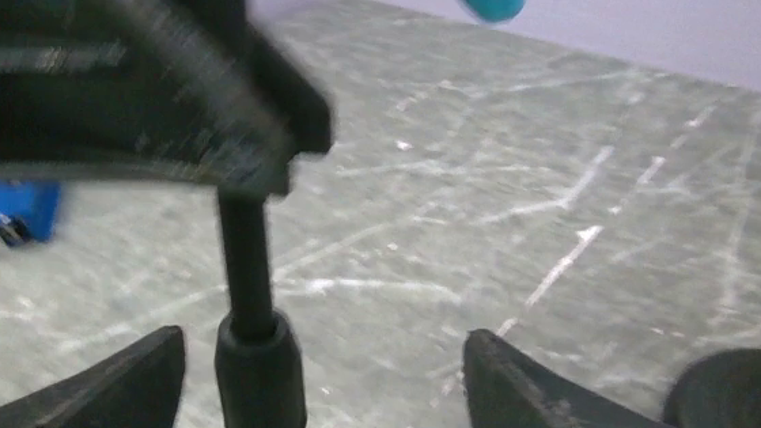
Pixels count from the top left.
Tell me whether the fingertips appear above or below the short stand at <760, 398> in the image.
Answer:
Above
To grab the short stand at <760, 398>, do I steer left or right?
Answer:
Right
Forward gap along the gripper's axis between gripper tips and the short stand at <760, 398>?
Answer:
2.1 in
